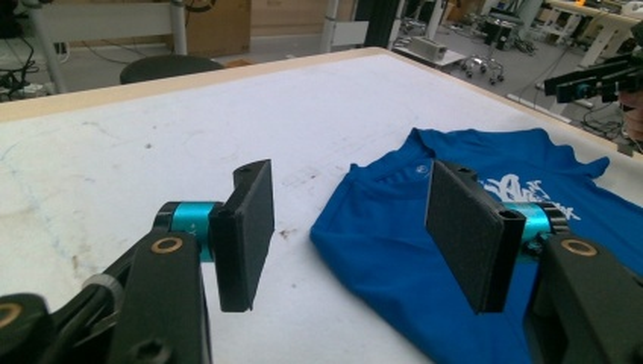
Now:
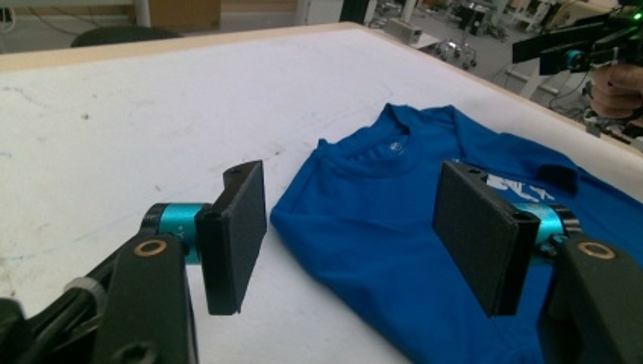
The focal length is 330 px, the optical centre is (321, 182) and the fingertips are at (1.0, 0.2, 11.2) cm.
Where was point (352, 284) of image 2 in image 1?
[384, 297]
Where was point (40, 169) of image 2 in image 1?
[116, 192]
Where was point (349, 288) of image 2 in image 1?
[382, 301]
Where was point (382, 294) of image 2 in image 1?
[411, 306]
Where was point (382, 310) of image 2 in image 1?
[412, 320]
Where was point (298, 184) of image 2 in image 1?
[333, 206]
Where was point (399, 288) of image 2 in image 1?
[427, 301]
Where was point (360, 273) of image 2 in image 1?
[390, 287]
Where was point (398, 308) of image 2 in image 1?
[425, 319]
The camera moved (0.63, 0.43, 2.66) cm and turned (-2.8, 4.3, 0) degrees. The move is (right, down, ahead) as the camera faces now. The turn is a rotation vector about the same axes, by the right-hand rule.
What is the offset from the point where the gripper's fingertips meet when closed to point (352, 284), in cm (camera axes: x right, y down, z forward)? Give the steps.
Same point in image 1: (384, 297)
Lens distortion: small
Corrected for the turn = (384, 297) rotated by (2.8, -4.3, 0) degrees = (358, 278)
Disparity in x = 358 - 352 = 6 px, too small to triangulate
Depth by eye ~ 18.0 cm
Right of the camera = (x - centre x) * depth / focal length = (352 - 321) * 18.0 / 330 = 1.7 cm
Down from the camera = (y - centre y) * depth / focal length = (284 - 182) * 18.0 / 330 = 5.6 cm
Offset = (right, down, depth) - fingertips = (1.7, 5.6, 18.0) - (1.0, 0.2, 11.2) = (0.7, 5.4, 6.8) cm
Between the fingers? no
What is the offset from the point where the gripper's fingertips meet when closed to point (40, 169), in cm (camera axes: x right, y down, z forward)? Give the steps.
Same point in image 1: (116, 192)
Lens distortion: small
Corrected for the turn = (116, 192) rotated by (2.8, -4.3, 0) degrees = (80, 176)
Disparity in x = 80 - 40 = 40 px
Pixels from centre = 80 - 321 = -241 px
Depth = (focal length * move right - pixels from centre * move ahead) / disparity = (330 * 0.63 - (-241) * 2.66) / 40 = (207.9 - (-641.06)) / 40 = 848.96 / 40 = 21.2 cm
Right of the camera ~ -18.3 cm
Down from the camera ~ -0.8 cm
Offset = (right, down, depth) - fingertips = (-18.3, -0.8, 21.2) - (1.0, 0.2, 11.2) = (-19.3, -1.0, 10.0) cm
Between the fingers? no
